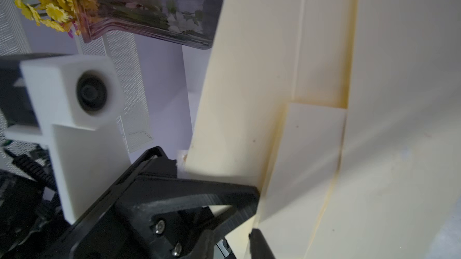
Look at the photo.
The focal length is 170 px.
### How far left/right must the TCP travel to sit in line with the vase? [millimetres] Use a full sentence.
The left/right displacement of the vase relative to the tool tip is 92 mm left.

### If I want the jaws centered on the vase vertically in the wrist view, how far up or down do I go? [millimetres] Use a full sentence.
Looking through the wrist camera, the vertical separation between the gripper's forward line and the vase is 130 mm up.

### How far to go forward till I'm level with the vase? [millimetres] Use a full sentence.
The vase lies ahead of the gripper tips, along the gripper axis, by 274 mm.

